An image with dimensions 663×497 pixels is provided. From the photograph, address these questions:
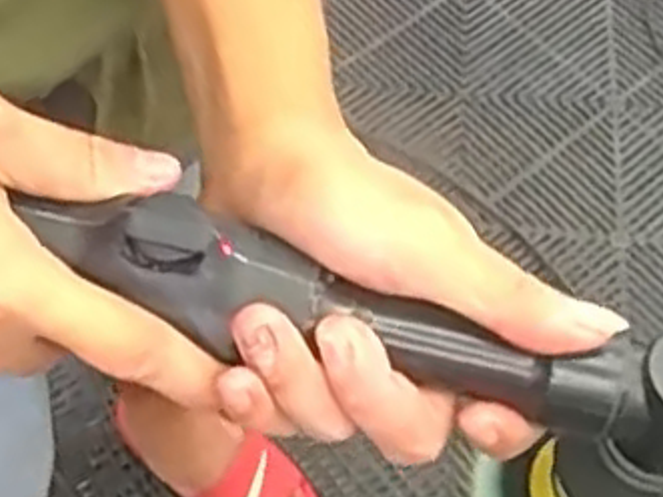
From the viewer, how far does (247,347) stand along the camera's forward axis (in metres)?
0.34

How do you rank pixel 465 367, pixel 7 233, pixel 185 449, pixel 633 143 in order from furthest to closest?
1. pixel 633 143
2. pixel 185 449
3. pixel 465 367
4. pixel 7 233

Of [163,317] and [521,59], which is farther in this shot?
[521,59]

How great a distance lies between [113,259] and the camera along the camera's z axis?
33.9 centimetres

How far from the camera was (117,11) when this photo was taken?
44.5 cm

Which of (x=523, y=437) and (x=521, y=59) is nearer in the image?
(x=523, y=437)

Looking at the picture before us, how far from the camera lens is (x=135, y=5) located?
45.3 cm

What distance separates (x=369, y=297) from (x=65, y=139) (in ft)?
0.34

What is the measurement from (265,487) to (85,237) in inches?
38.23

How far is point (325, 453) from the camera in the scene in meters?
1.36

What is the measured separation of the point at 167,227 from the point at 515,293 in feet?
0.34

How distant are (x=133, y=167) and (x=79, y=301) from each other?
49 mm

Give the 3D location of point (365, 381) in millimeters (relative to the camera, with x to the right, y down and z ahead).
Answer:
(10, 38, 342)

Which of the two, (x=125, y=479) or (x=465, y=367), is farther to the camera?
(x=125, y=479)

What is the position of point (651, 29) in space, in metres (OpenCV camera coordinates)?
(0.466, -0.319, 1.685)

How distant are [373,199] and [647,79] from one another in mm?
1383

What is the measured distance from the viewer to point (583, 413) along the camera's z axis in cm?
35.5

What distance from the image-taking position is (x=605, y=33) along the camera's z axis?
5.488 feet

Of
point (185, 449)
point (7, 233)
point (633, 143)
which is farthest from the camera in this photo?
point (633, 143)

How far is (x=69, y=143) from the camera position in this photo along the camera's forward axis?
0.34 m

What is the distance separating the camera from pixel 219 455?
49.19 inches

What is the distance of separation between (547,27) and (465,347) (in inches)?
54.94

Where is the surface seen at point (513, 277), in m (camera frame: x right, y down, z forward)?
(0.054, 0.008, 0.346)
